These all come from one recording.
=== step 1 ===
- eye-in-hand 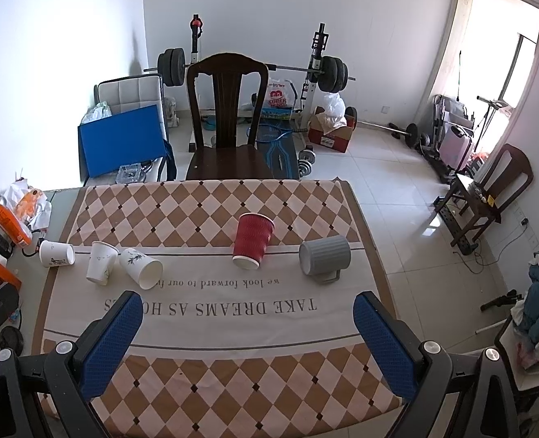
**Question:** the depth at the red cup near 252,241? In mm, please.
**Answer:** 551 mm

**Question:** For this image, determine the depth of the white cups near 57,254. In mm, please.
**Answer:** 457 mm

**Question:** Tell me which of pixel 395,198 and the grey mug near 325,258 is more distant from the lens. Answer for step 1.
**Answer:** pixel 395,198

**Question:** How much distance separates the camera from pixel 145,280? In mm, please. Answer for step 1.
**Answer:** 485 mm

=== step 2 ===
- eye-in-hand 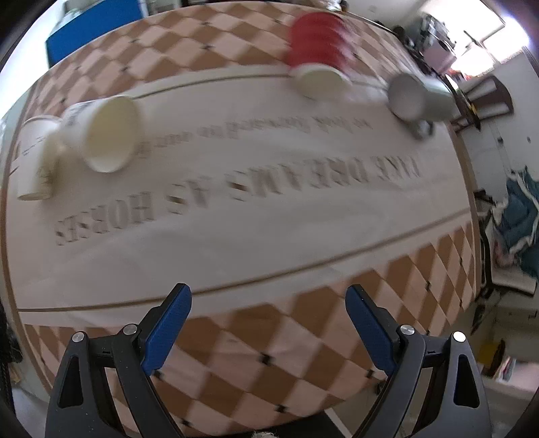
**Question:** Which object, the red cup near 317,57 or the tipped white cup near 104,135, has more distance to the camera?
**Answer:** the red cup

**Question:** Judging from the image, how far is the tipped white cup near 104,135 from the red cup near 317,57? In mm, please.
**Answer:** 213 mm

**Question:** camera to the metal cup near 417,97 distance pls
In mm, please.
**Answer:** 177 mm

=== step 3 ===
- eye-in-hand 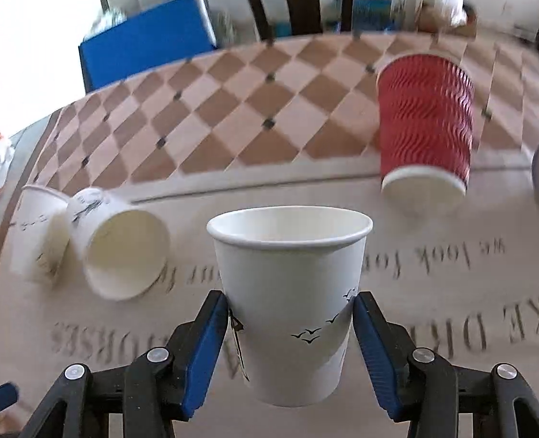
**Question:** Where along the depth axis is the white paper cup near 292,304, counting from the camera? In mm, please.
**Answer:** 92 mm

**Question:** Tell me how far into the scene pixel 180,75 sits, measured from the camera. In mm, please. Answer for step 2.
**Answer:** 184 mm

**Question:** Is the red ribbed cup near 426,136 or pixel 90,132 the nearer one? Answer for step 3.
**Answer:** the red ribbed cup near 426,136

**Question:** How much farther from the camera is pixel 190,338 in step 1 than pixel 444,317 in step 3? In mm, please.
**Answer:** 290 mm

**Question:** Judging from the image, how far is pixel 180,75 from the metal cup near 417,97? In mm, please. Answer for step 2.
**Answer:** 304 mm

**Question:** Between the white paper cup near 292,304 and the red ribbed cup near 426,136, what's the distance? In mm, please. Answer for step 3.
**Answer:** 143 mm

